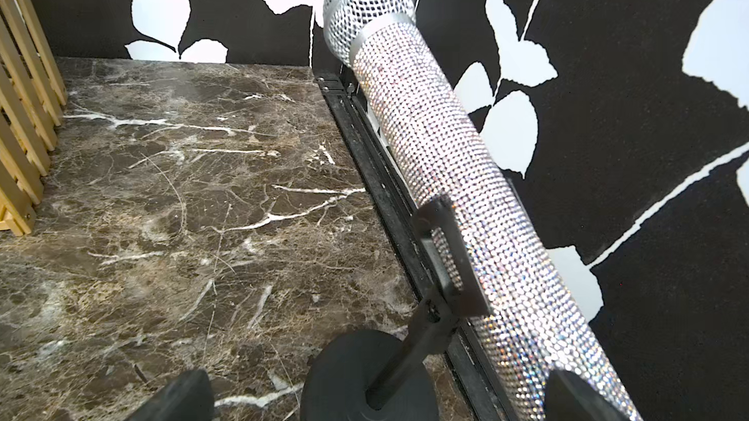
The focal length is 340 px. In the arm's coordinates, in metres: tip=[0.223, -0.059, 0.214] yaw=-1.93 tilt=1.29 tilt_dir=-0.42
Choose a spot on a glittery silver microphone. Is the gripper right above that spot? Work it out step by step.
Glittery silver microphone: pixel (536, 337)
Spot straight below the gripper: below the image
Error right in the image ≈ 0.060 m
Error up in the image ≈ 0.022 m
Image right, in the arm's axes = (cos(yaw), sin(yaw)) = (cos(-1.93), sin(-1.93)) = (-0.352, -0.936)
Image up, in the arm's axes = (-sin(yaw), cos(yaw)) = (0.936, -0.352)
Move = error right * image right + error up * image up = 0.060 * (-0.352, -0.936) + 0.022 * (0.936, -0.352) = (-0.001, -0.064) m
Goal = tip + move = (0.223, -0.059) + (-0.001, -0.064) = (0.222, -0.123) m
Length of the move = sqrt((-0.001)^2 + (-0.064)^2) = 0.064 m
Lined up (within 0.02 m)? 0.064 >= 0.02, so no
